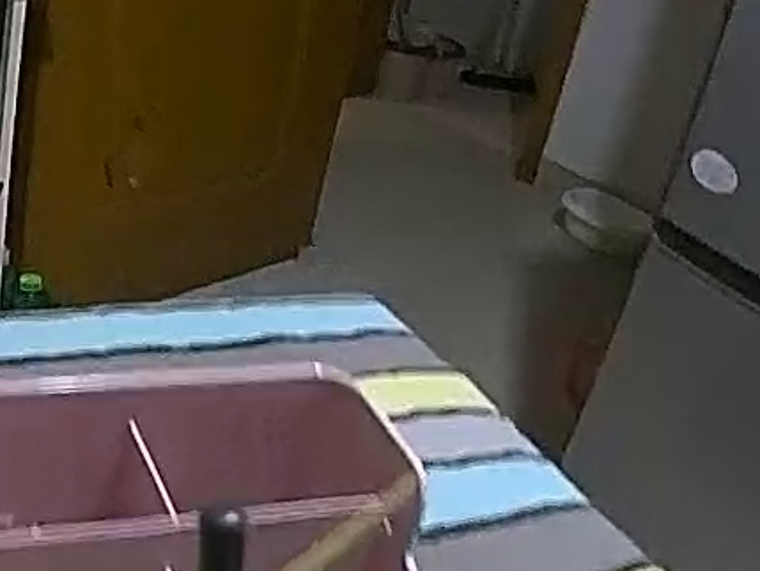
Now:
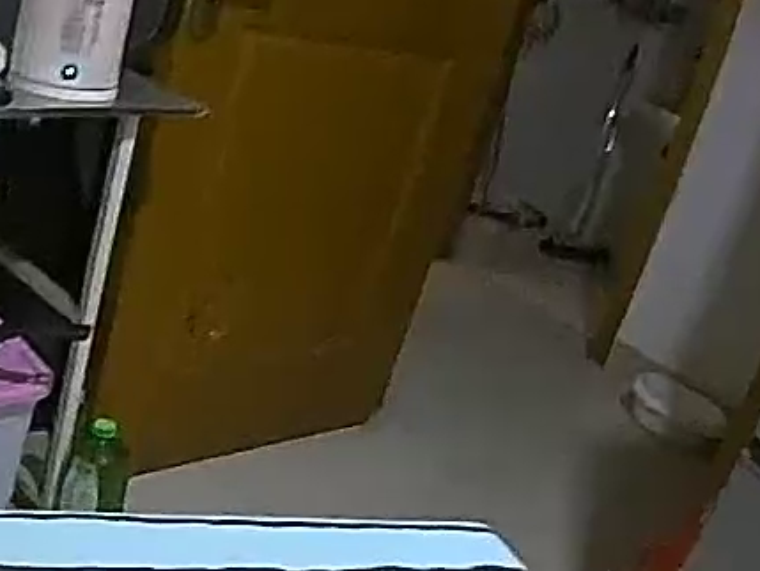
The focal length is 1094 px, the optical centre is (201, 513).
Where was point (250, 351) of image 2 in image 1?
[170, 197]
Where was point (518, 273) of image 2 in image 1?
[442, 104]
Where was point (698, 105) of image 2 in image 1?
out of view
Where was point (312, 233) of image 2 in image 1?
[218, 75]
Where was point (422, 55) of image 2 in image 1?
out of view
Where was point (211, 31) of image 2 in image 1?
out of view
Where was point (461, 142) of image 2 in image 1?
out of view
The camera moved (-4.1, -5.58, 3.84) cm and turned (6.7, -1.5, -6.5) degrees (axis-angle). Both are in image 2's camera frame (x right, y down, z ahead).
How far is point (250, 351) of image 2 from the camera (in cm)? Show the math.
Match in image 1: (170, 197)
Lens distortion: too large to triangulate
Depth ≈ 198.0 cm
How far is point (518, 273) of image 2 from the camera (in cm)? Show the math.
Match in image 1: (442, 104)
Lens distortion: too large to triangulate
Depth ≈ 359.4 cm
